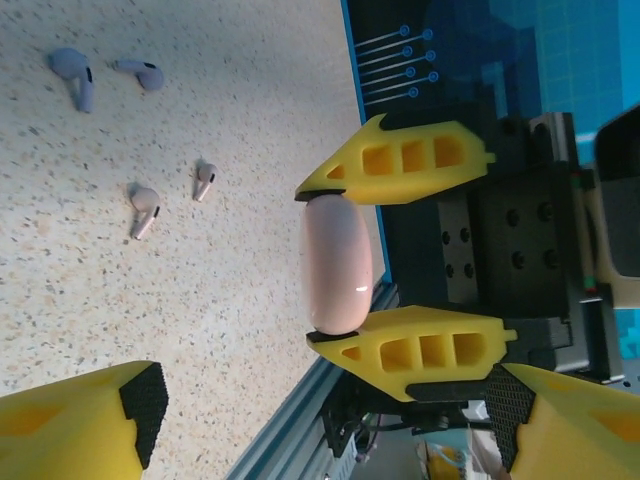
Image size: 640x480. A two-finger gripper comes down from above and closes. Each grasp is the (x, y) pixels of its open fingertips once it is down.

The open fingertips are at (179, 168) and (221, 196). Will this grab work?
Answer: Yes

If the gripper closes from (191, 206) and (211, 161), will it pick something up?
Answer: No

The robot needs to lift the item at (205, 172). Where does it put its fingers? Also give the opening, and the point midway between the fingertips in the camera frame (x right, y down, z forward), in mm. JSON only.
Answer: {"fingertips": [[187, 172], [212, 192]], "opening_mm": 28, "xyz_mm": [-91, -43, 296]}

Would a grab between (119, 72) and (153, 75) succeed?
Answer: No

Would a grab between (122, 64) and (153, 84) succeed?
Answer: No

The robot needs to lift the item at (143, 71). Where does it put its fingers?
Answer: [[134, 98], [144, 51]]

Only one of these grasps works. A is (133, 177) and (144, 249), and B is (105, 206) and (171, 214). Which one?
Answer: B

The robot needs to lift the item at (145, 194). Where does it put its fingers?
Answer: [[115, 206], [161, 220]]

